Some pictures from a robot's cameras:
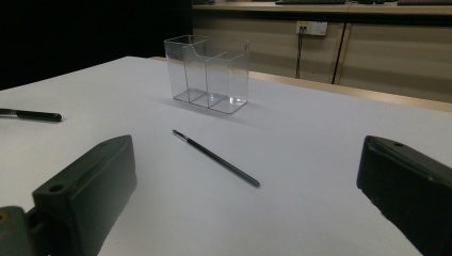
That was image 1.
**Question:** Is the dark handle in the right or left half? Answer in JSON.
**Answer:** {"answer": "left"}

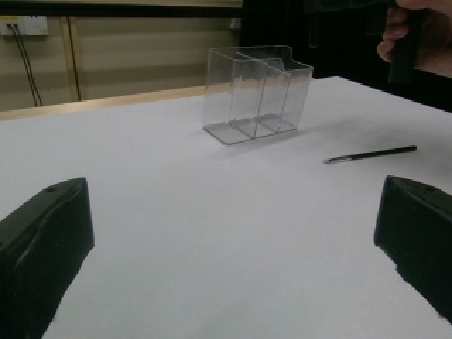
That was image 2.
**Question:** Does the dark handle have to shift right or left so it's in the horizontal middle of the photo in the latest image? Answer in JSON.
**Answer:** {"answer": "left"}

